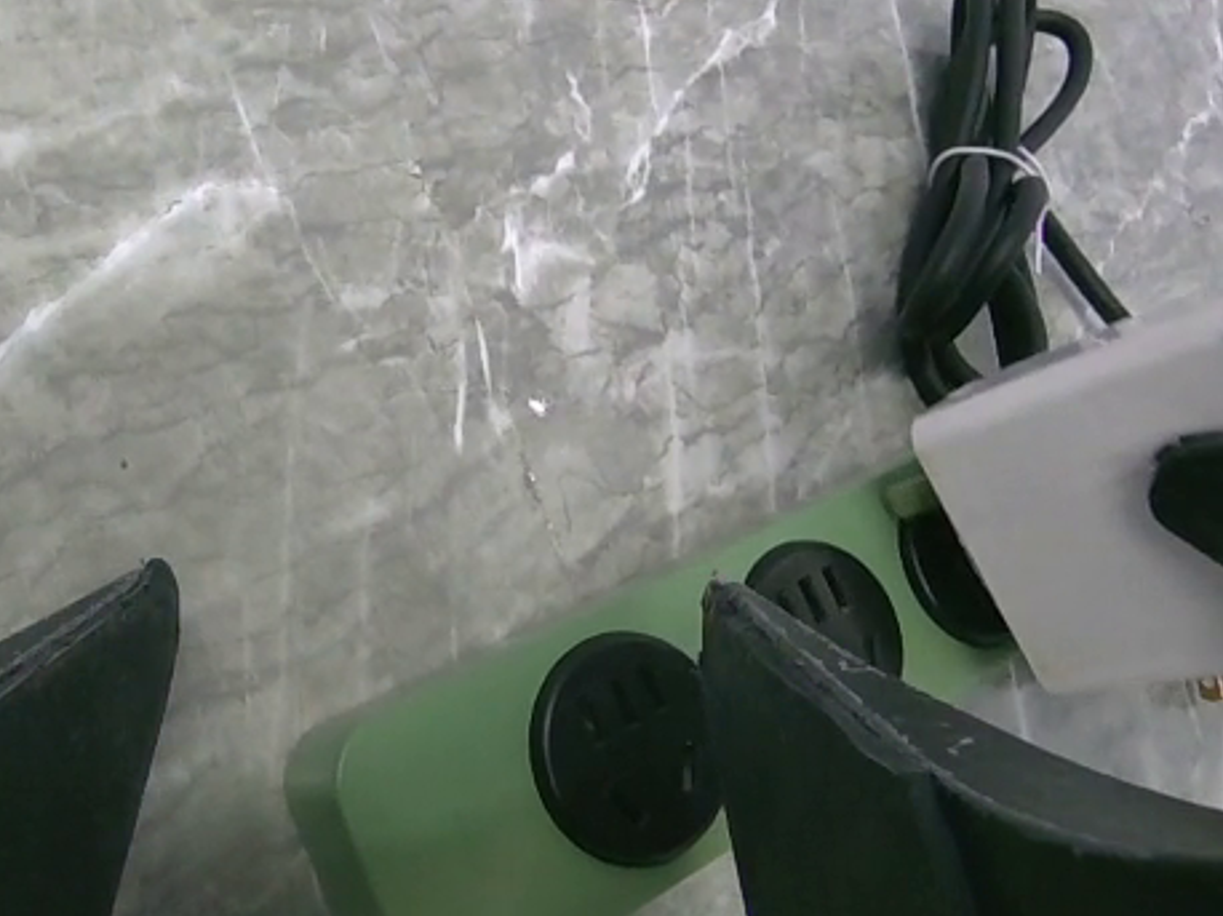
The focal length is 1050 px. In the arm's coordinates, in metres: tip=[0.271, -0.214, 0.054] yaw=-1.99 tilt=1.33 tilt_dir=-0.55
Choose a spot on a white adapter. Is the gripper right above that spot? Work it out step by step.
White adapter: pixel (1042, 452)
Where the gripper would land: (329, 659)
Error right in the picture ~ 0.088 m
Error up in the picture ~ 0.028 m
Picture right, in the arm's axes = (cos(yaw), sin(yaw)) = (cos(-1.99), sin(-1.99)) = (-0.407, -0.913)
Picture up, in the arm's axes = (-sin(yaw), cos(yaw)) = (0.913, -0.407)
Move = error right * picture right + error up * picture up = 0.088 * (-0.407, -0.913) + 0.028 * (0.913, -0.407) = (-0.010, -0.092) m
New position = tip + move = (0.271, -0.214) + (-0.010, -0.092) = (0.261, -0.306) m
Length of the move = sqrt((-0.010)**2 + (-0.092)**2) = 0.093 m
Lined up (within 0.02 m)? 0.093 >= 0.02, so no
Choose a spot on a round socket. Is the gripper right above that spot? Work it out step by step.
Round socket: pixel (626, 786)
Where the gripper would land: (329, 659)
Error right in the picture ~ 0.038 m
Error up in the picture ~ -0.022 m
Picture right, in the arm's axes = (cos(yaw), sin(yaw)) = (cos(-1.99), sin(-1.99)) = (-0.407, -0.913)
Picture up, in the arm's axes = (-sin(yaw), cos(yaw)) = (0.913, -0.407)
Move = error right * picture right + error up * picture up = 0.038 * (-0.407, -0.913) + (-0.022) * (0.913, -0.407) = (-0.036, -0.026) m
New position = tip + move = (0.271, -0.214) + (-0.036, -0.026) = (0.235, -0.240) m
Length of the move = sqrt((-0.036)**2 + (-0.026)**2) = 0.044 m
Lined up (within 0.02 m)? 0.044 >= 0.02, so no
